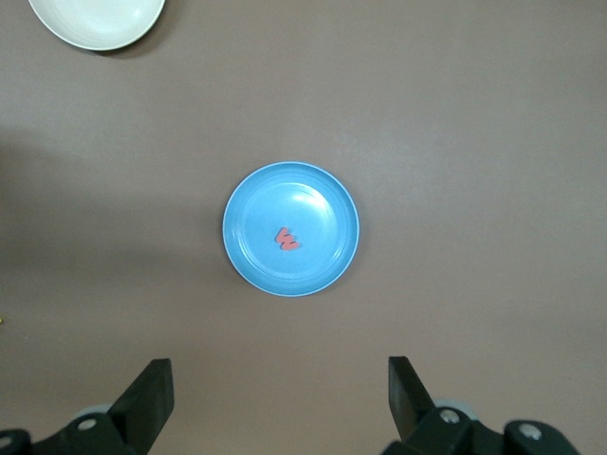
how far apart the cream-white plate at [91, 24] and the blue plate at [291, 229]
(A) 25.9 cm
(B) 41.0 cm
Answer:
B
